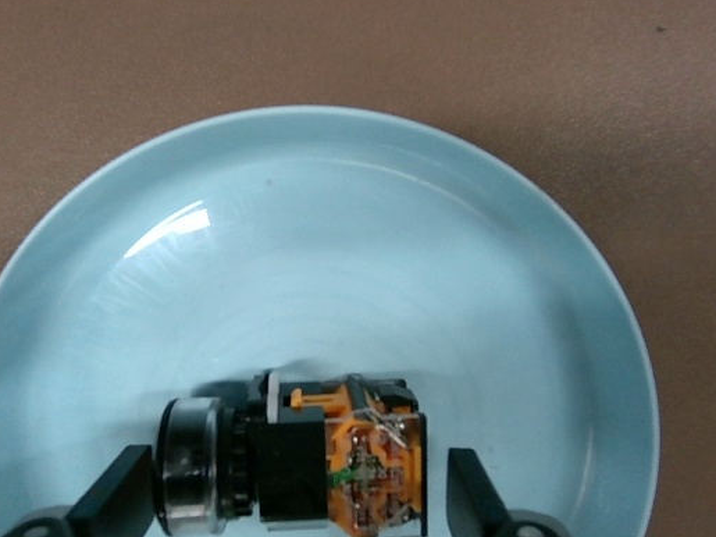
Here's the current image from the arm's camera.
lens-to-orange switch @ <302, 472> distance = 5.1 in
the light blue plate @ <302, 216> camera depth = 5.7 in
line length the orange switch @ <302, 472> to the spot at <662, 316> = 4.5 in
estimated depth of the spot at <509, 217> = 5.6 in
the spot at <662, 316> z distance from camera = 6.4 in
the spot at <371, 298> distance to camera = 5.9 in
